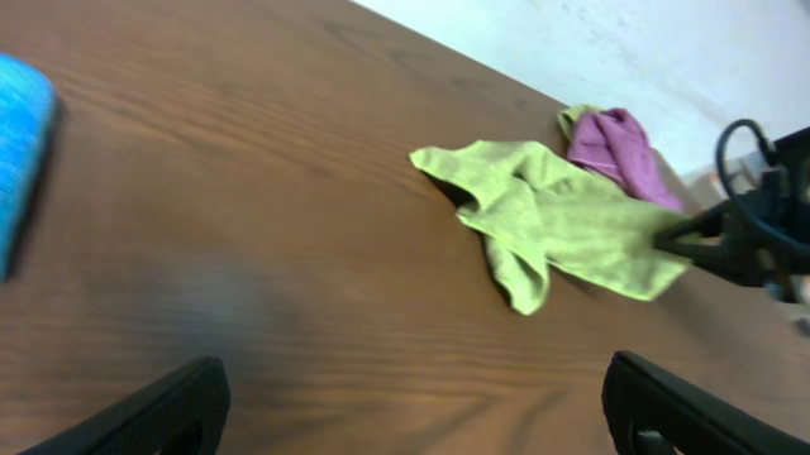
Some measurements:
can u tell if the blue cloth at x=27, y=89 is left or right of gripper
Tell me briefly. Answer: left
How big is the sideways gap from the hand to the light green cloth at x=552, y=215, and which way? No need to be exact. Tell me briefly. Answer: Something like 15cm to the right.
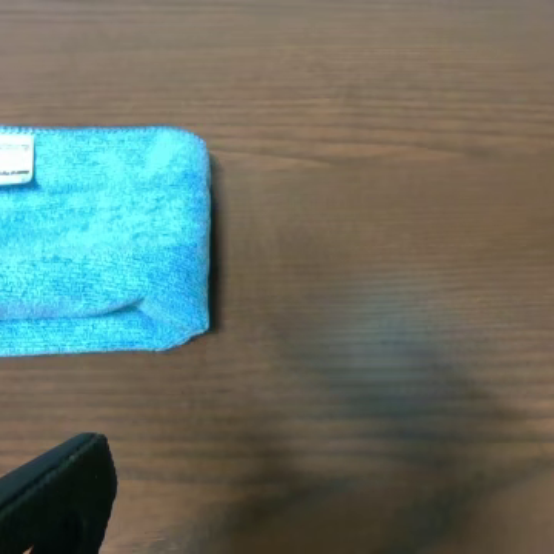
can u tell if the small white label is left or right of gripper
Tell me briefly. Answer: left
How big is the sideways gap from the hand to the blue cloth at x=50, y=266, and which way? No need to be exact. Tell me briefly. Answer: Something like 12cm to the left.
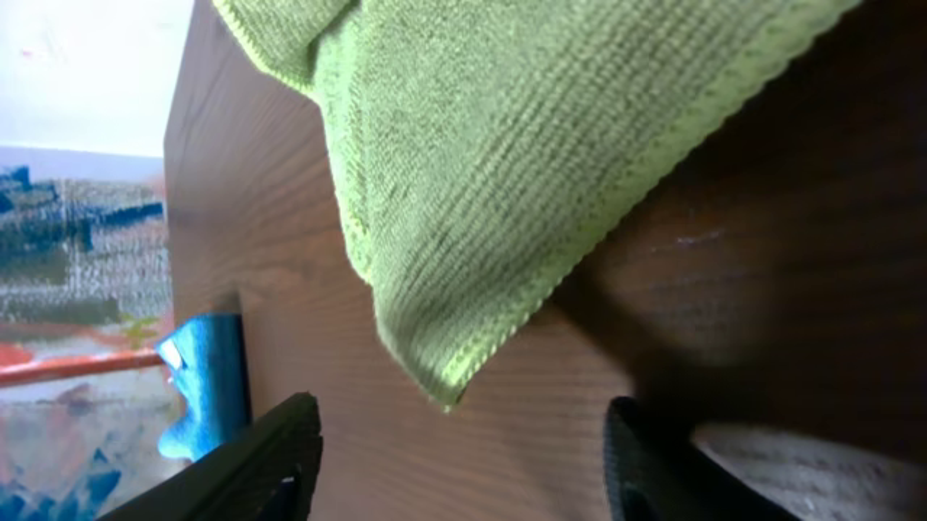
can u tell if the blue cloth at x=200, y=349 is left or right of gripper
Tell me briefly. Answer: left
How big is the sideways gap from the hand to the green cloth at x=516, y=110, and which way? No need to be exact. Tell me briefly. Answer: Something like 1cm to the right.
